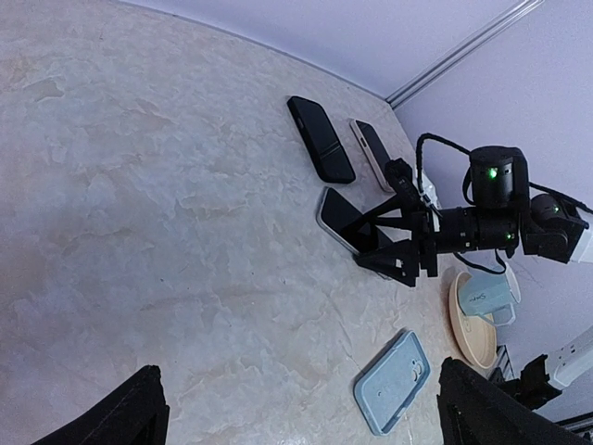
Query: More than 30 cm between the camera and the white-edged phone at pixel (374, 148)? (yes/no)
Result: yes
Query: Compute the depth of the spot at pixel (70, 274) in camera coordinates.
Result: 19.4 cm
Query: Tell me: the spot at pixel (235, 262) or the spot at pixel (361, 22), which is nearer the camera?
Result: the spot at pixel (235, 262)
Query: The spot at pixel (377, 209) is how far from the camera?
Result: 43.1 cm
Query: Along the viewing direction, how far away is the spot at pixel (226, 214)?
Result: 31.4 cm
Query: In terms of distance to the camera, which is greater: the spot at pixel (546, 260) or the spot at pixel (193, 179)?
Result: the spot at pixel (546, 260)
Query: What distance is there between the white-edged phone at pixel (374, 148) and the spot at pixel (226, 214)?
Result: 36.8 cm
